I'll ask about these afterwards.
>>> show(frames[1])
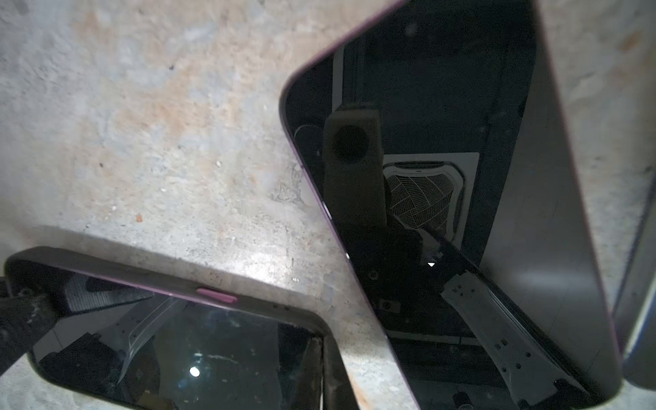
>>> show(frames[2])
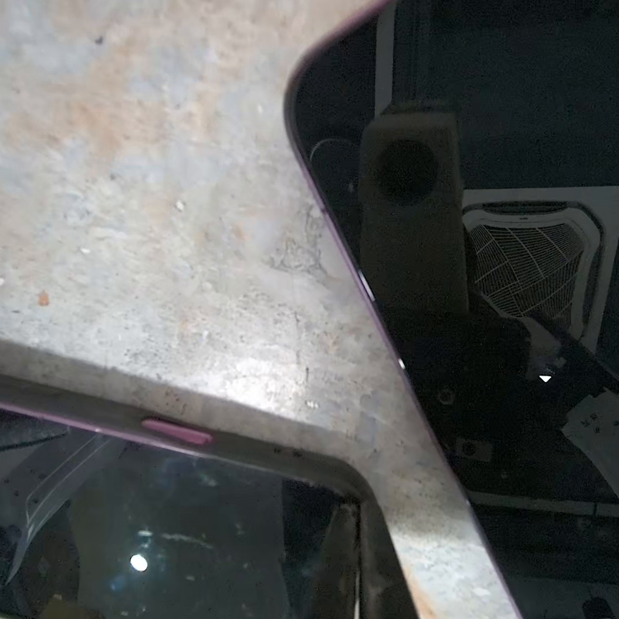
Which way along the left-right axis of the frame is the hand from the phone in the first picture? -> Right.
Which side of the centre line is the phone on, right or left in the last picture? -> Left.
